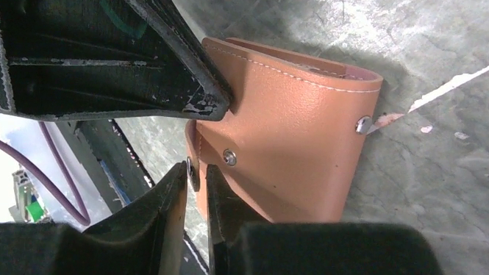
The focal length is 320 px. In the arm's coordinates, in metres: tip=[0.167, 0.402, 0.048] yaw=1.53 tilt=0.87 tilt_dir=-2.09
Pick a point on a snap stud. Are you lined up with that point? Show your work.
Snap stud: pixel (229, 157)
Going straight down, the gripper lands at: (218, 157)
Offset right in the picture ≈ 0.007 m
Offset up in the picture ≈ 0.003 m
Picture right, in the arm's axes = (cos(yaw), sin(yaw)) = (cos(1.53), sin(1.53)) = (0.041, 0.999)
Picture up, in the arm's axes = (-sin(yaw), cos(yaw)) = (-0.999, 0.041)
Move = offset right × picture right + offset up × picture up = 0.007 × (0.041, 0.999) + 0.003 × (-0.999, 0.041) = (-0.003, 0.007) m
Goal = tip + move = (0.167, 0.402) + (-0.003, 0.007) = (0.164, 0.409) m
Length of the move = √((-0.003)² + 0.007²) = 0.008 m
Lined up (within 0.02 m)? 0.008 < 0.02, so yes
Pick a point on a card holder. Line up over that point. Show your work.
Card holder: pixel (287, 146)
Going straight down, the gripper lands at: (218, 157)
Offset right in the picture ≈ 0.037 m
Offset up in the picture ≈ 0.023 m
Picture right, in the arm's axes = (cos(yaw), sin(yaw)) = (cos(1.53), sin(1.53)) = (0.041, 0.999)
Picture up, in the arm's axes = (-sin(yaw), cos(yaw)) = (-0.999, 0.041)
Move = offset right × picture right + offset up × picture up = 0.037 × (0.041, 0.999) + 0.023 × (-0.999, 0.041) = (-0.021, 0.038) m
Goal = tip + move = (0.167, 0.402) + (-0.021, 0.038) = (0.146, 0.440) m
Length of the move = √((-0.021)² + 0.038²) = 0.043 m
Lined up before moving (within 0.02 m)? 0.043 ≥ 0.02, so no
